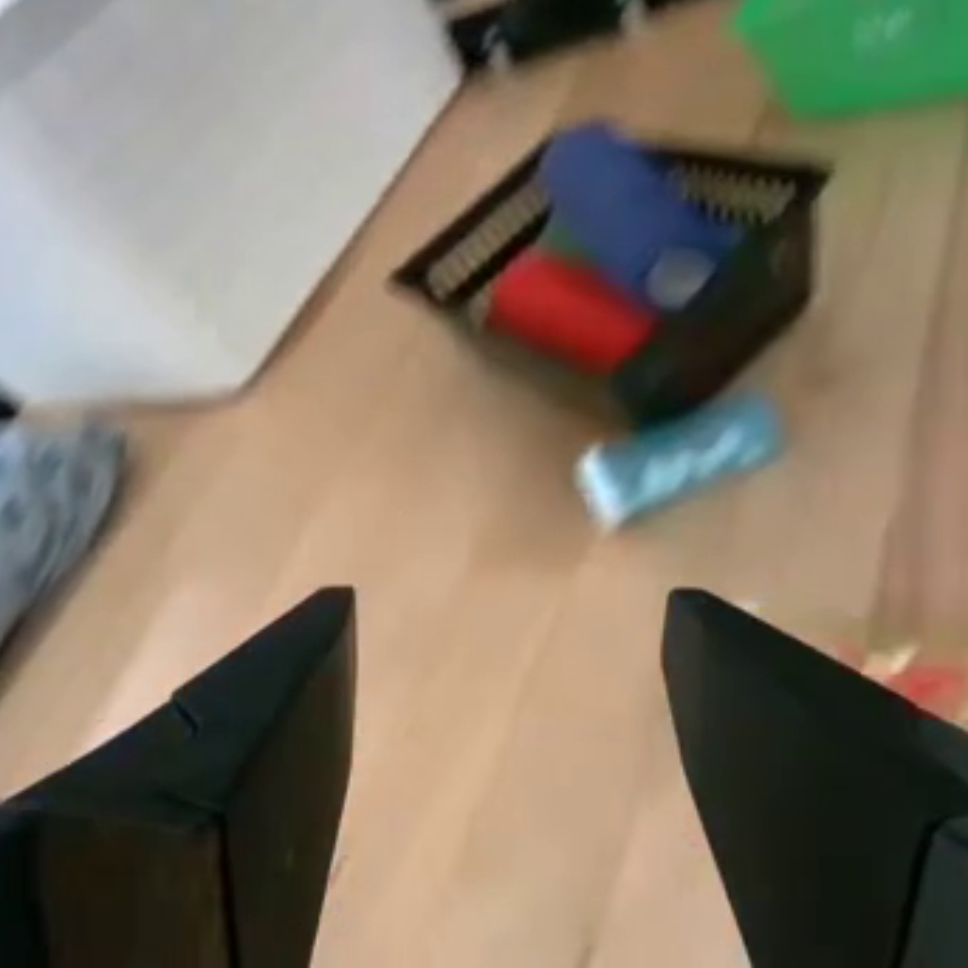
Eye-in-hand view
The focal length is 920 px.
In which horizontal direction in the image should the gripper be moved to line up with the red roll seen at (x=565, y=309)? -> right
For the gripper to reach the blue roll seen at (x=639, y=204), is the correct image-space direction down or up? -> up
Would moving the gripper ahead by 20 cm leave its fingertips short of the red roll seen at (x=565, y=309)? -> yes
